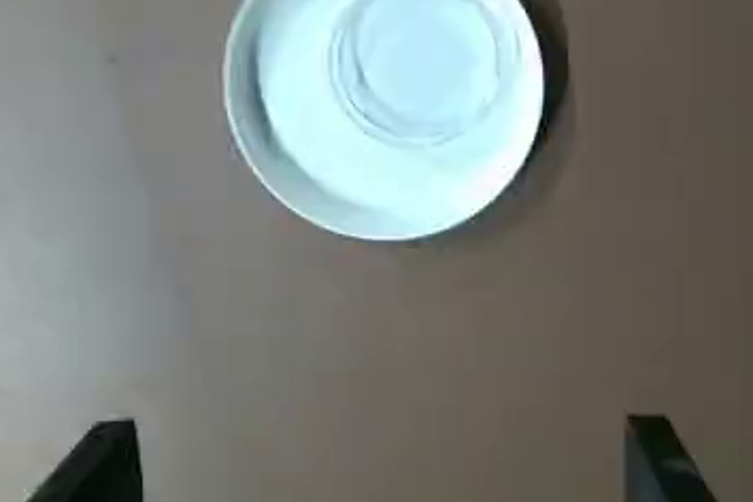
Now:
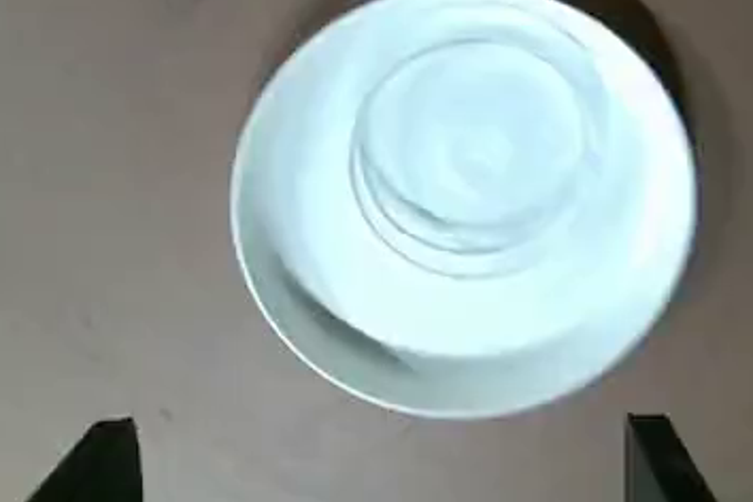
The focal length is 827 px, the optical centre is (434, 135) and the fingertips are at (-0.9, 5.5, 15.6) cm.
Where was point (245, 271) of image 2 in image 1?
[236, 23]
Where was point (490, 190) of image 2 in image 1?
[404, 90]
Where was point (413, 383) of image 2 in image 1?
[275, 172]
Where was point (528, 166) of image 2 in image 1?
[436, 95]
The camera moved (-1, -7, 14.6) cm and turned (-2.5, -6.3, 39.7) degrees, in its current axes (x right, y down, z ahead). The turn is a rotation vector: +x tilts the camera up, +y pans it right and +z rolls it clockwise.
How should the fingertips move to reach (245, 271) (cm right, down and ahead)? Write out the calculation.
Match in image 1: (236, 23)
Lens distortion: small
Without the rotation = (236, 23) rotated by (2.5, 6.3, -39.7) degrees = (286, 112)
Disparity in y = 112 - 271 = -159 px
Pixels from centre = 112 - 135 = -23 px
Depth = (focal length × move down - pixels from centre × move ahead) / disparity = (827 × (-7) - (-23) × 14.6) / (-159) = (-5789 - (-335.8)) / (-159) = -5453.2 / (-159) = 34.3 cm
Right of the camera = (x - centre x) × depth / focal length = (245 - 434) × 34.3 / 827 = -7.8 cm
Down from the camera = (y - centre y) × depth / focal length = (271 - 135) × 34.3 / 827 = 5.6 cm
From the fingertips = (right, down, depth) - fingertips = (-7.8, 5.6, 34.3) - (-0.9, 5.5, 15.6) = (-6.9, 0.1, 18.7) cm
Is that point where the fingertips would close? no
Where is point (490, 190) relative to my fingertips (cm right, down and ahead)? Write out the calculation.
Match in image 1: (404, 90)
Lens distortion: small
Without the rotation = (404, 90) rotated by (2.5, 6.3, -39.7) degrees = (454, 56)
Disparity in y = 56 - 190 = -134 px
Pixels from centre = 56 - 135 = -79 px
Depth = (focal length × move down - pixels from centre × move ahead) / disparity = (827 × (-7) - (-79) × 14.6) / (-134) = (-5789 - (-1153.4)) / (-134) = -4635.6 / (-134) = 34.6 cm
Right of the camera = (x - centre x) × depth / focal length = (490 - 434) × 34.6 / 827 = 2.3 cm
Down from the camera = (y - centre y) × depth / focal length = (190 - 135) × 34.6 / 827 = 2.3 cm
From the fingertips = (right, down, depth) - fingertips = (2.3, 2.3, 34.6) - (-0.9, 5.5, 15.6) = (3.2, -3.2, 19.0) cm
Is that point where the fingertips would close? no
